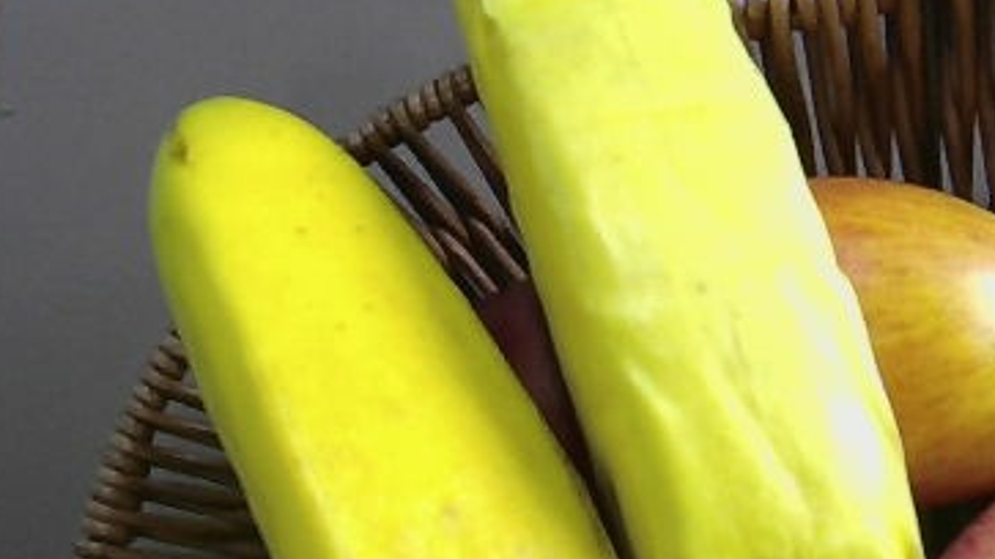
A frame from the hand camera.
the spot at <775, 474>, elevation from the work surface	9.8 centimetres
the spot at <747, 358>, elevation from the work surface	9.6 centimetres
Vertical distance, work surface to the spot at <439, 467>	10.1 centimetres
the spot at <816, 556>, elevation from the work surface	9.8 centimetres
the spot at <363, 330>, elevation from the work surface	9.6 centimetres
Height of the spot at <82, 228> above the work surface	0.0 centimetres
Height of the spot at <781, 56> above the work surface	4.1 centimetres
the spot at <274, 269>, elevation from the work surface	9.4 centimetres
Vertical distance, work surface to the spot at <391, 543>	10.5 centimetres
